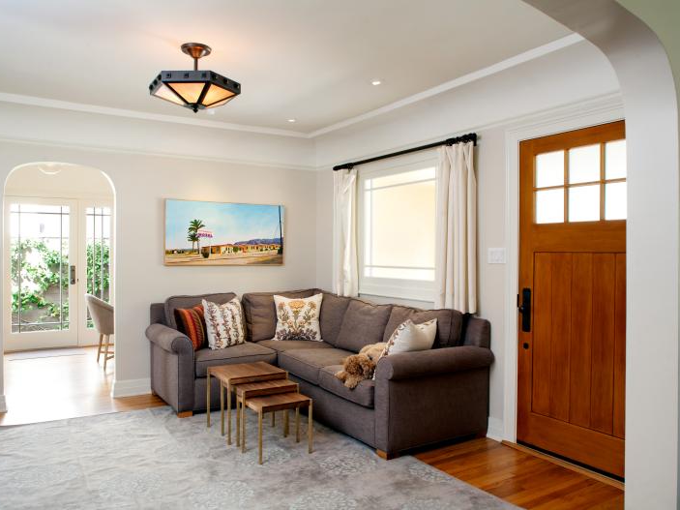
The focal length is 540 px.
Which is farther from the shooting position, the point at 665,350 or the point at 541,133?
the point at 541,133

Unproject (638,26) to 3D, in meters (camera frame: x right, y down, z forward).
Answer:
(1.16, -0.89, 2.11)

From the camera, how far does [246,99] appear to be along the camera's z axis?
4560 mm

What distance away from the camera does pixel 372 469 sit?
133 inches

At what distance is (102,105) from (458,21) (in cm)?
326

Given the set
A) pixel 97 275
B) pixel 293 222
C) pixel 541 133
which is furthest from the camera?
pixel 97 275

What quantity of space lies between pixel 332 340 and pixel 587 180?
9.00 feet

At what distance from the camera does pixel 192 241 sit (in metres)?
5.45

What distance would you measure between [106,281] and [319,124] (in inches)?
169

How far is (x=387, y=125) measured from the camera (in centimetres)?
511

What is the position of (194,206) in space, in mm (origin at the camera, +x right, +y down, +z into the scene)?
(-1488, -495, 5454)

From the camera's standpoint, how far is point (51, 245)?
7.37 m

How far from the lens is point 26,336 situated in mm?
7205

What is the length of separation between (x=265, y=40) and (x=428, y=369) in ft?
7.78

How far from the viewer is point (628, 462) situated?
2372 millimetres

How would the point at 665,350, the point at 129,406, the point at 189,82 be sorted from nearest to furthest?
the point at 665,350 < the point at 189,82 < the point at 129,406

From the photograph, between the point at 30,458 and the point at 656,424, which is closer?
the point at 656,424

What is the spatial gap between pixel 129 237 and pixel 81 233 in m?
2.90

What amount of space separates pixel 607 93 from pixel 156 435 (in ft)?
12.6

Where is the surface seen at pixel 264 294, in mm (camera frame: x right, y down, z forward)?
(-790, 415, 5580)

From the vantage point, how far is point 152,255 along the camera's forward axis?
525 cm

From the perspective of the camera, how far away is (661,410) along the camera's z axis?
7.38 feet

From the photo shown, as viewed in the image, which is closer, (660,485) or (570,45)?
(660,485)
